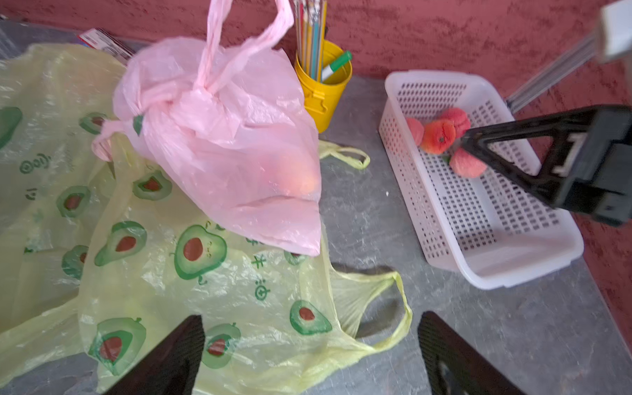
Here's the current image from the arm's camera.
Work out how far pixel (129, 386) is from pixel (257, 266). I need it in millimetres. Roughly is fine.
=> roughly 266 mm
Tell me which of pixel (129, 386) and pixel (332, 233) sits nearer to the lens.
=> pixel (129, 386)
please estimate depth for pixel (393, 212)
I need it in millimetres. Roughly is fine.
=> roughly 438 mm
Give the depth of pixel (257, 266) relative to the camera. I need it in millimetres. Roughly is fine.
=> roughly 324 mm
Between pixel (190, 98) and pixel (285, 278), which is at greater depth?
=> pixel (285, 278)
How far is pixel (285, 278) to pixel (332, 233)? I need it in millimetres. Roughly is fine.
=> roughly 104 mm
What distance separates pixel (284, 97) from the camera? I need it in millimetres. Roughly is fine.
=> roughly 249 mm
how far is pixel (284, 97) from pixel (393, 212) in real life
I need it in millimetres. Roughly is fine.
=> roughly 287 mm
